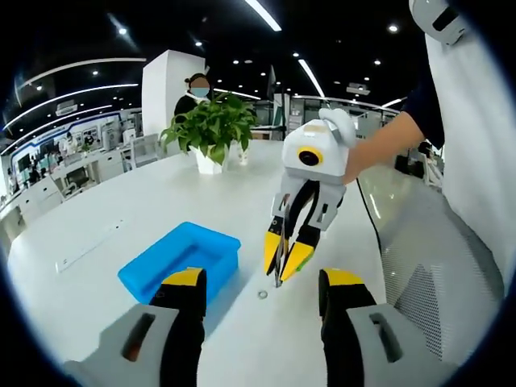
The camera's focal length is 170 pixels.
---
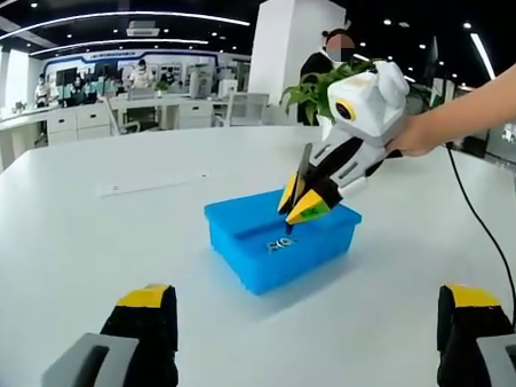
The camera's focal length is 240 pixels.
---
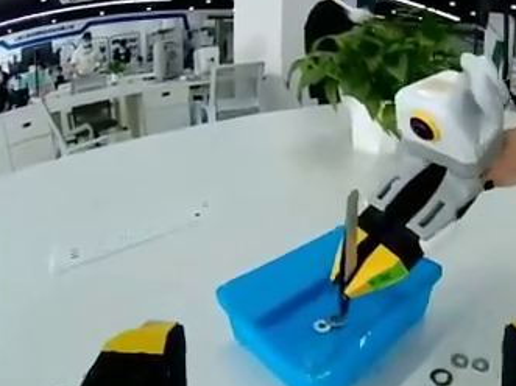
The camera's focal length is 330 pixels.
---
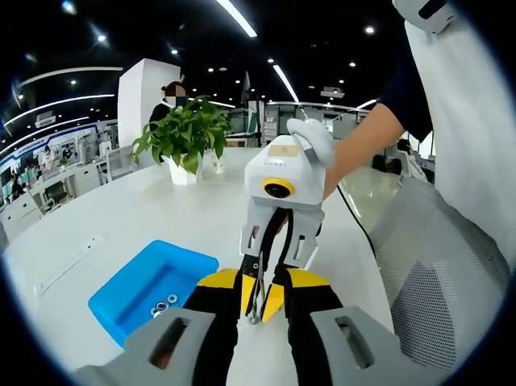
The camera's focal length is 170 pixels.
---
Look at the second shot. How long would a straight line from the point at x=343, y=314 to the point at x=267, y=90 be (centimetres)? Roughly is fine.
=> Close to 351 centimetres.
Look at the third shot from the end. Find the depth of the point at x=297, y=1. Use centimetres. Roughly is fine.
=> About 255 centimetres from the camera.
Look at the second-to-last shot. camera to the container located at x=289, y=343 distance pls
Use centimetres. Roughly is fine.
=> Its depth is about 26 centimetres.
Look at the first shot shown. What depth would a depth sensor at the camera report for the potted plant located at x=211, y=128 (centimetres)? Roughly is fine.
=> Roughly 52 centimetres from the viewpoint.
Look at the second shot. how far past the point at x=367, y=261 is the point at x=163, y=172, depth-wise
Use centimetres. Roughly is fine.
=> The gap is 26 centimetres.
